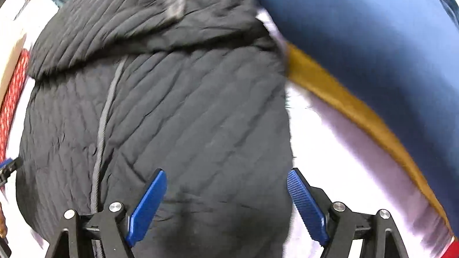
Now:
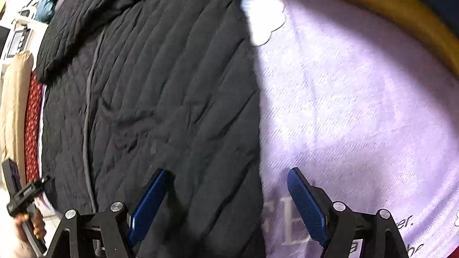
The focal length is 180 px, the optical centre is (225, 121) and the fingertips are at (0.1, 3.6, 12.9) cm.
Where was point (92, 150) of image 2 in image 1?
[103, 201]
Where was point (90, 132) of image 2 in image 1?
[101, 181]
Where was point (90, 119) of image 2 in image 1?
[102, 168]
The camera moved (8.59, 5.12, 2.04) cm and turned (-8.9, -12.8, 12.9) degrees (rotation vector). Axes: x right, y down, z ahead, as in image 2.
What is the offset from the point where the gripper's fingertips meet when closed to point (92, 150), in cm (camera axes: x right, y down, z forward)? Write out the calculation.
Same point in image 1: (103, 201)
Lens distortion: too large to triangulate
Depth by eye ≈ 17.7 cm
Right of the camera ≈ -16.6 cm
Down from the camera ≈ 3.6 cm
From the fingertips = (right, down, depth) - fingertips = (-16.6, 3.6, 17.7) - (0.1, 3.6, 12.9) = (-16.7, 0.0, 4.8) cm
Between the fingers? no
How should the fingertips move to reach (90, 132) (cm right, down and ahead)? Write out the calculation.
Same point in image 1: (101, 181)
Lens distortion: too large to triangulate
Depth by eye ≈ 18.0 cm
Right of the camera ≈ -17.0 cm
Down from the camera ≈ 1.5 cm
From the fingertips = (right, down, depth) - fingertips = (-17.0, 1.5, 18.0) - (0.1, 3.6, 12.9) = (-17.1, -2.1, 5.1) cm
Between the fingers? no
